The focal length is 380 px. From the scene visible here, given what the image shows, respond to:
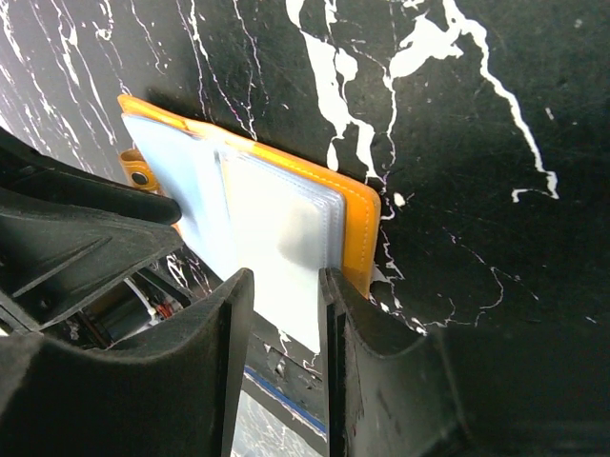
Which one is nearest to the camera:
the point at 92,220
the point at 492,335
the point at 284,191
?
the point at 492,335

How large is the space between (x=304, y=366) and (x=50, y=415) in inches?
8.73

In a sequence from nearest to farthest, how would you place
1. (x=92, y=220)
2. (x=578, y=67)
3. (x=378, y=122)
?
(x=578, y=67)
(x=378, y=122)
(x=92, y=220)

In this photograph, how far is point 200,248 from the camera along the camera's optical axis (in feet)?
0.732

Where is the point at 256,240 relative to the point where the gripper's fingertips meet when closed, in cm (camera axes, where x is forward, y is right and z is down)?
(2.1, -1.4, -1.3)

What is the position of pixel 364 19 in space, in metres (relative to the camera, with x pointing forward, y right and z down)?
(0.096, 0.015, -0.055)

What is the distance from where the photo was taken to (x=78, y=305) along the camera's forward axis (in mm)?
187

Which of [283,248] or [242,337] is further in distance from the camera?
[283,248]

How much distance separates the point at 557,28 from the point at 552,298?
67mm

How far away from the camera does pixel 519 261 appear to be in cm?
10.2

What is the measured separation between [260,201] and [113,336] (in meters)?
0.316

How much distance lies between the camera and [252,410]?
1.361 feet

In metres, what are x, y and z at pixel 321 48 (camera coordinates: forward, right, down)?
(0.109, 0.005, -0.054)

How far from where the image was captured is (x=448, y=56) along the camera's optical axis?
87mm

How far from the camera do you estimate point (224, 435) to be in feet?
0.317

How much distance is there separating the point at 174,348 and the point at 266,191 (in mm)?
87

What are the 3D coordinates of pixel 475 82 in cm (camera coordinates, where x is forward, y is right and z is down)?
(8.6, 3.9, -3.5)

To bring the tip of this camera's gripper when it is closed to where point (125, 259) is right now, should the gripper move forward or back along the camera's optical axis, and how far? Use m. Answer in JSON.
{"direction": "forward", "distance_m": 0.042}

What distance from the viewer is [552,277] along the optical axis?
0.098 m

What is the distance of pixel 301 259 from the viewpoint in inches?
5.99

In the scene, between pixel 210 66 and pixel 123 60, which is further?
pixel 123 60

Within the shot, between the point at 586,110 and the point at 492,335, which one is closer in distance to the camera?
the point at 492,335

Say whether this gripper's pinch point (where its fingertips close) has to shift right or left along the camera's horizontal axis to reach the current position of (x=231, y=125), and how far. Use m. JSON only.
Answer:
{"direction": "left", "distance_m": 0.023}

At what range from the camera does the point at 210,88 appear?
0.506ft

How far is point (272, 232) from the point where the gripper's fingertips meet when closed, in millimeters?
19
